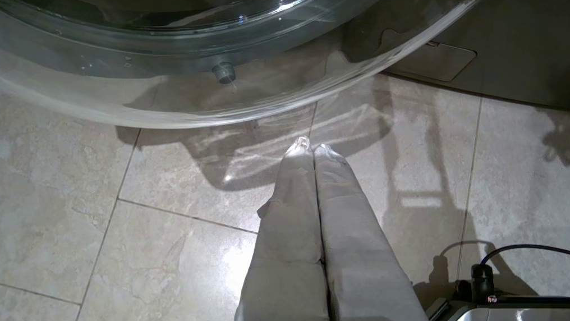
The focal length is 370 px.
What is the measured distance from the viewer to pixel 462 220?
71.0cm

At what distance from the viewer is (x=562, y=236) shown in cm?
70.3

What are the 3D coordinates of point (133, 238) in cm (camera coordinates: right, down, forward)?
(-29.5, 15.1, 69.0)

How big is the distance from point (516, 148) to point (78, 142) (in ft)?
2.96

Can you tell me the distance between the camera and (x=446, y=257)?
27.19 inches

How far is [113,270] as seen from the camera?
674 millimetres

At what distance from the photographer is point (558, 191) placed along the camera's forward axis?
0.73 m

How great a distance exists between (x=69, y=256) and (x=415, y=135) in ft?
2.40

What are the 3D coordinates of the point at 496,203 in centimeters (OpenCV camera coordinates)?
(41.9, 8.6, 72.0)

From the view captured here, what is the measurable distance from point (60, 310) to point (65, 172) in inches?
10.51

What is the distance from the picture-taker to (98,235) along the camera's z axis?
2.265 ft

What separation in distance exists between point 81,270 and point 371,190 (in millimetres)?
584

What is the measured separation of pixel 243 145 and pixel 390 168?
301mm

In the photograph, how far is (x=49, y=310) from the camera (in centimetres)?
65.5

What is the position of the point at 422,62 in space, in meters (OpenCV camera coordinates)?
(0.260, -0.185, 0.701)

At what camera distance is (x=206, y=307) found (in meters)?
0.66

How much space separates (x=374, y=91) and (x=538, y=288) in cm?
49.7

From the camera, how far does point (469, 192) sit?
2.380 feet
